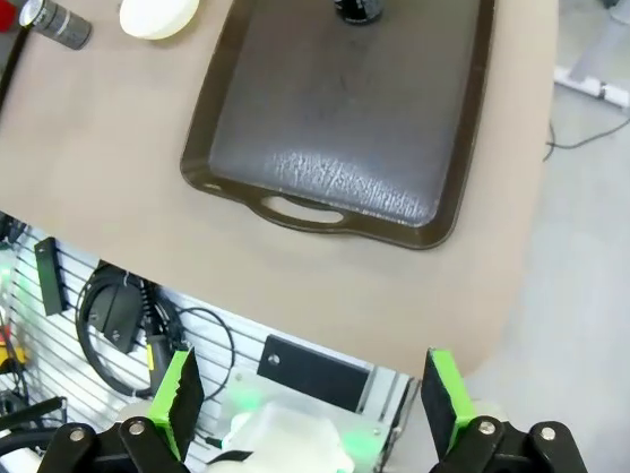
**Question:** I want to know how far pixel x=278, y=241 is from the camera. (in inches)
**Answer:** 16.3 inches

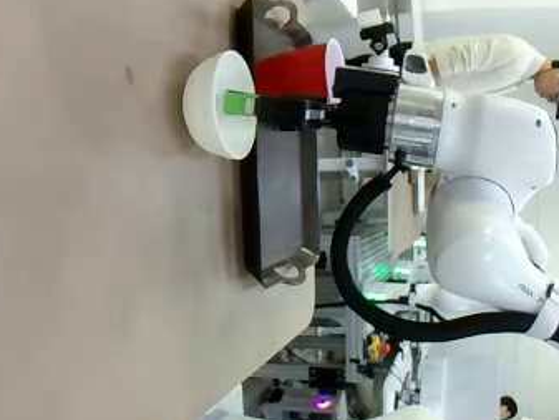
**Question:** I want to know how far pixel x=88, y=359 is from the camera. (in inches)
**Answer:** 17.8 inches

